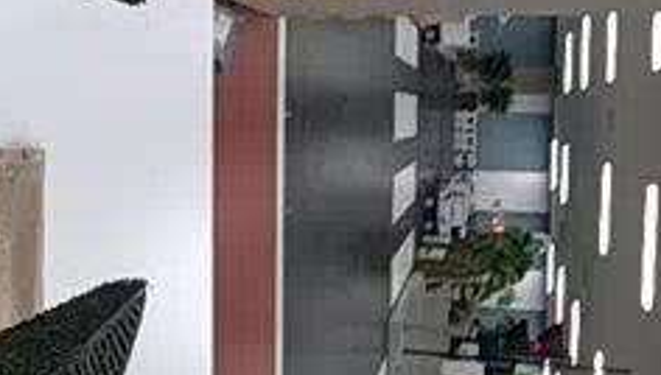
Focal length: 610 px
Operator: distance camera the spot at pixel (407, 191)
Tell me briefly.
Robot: It's roughly 7.93 m from the lens.
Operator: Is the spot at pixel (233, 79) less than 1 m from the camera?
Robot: No.
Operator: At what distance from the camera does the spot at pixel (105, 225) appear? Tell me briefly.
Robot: It's roughly 0.41 m from the lens.
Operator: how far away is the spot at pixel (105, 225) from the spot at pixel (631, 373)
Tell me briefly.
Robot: My estimate is 7.52 m.
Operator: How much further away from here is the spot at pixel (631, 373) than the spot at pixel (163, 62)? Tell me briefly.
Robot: My estimate is 6.25 m.
